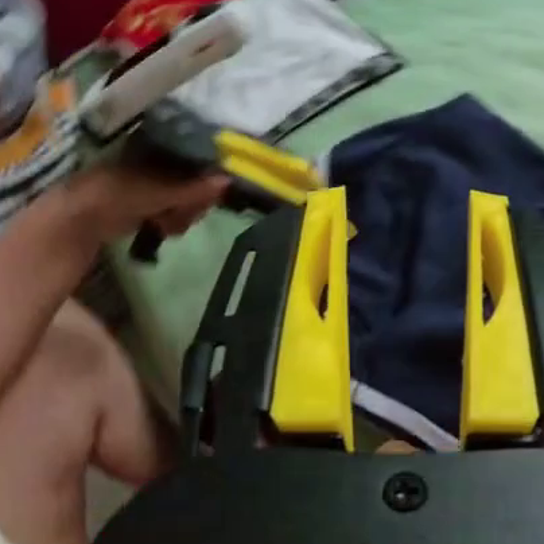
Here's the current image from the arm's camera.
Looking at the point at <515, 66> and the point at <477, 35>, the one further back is the point at <477, 35>.
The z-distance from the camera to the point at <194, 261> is 41.2 cm.
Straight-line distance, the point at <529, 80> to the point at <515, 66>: 4.1 cm.
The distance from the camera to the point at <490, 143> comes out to 30.4 cm.
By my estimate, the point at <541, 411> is 5.3 cm from the camera.
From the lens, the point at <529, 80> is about 35.9 cm away.
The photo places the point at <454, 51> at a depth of 44.2 cm.
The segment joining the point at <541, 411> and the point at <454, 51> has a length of 56.4 cm.
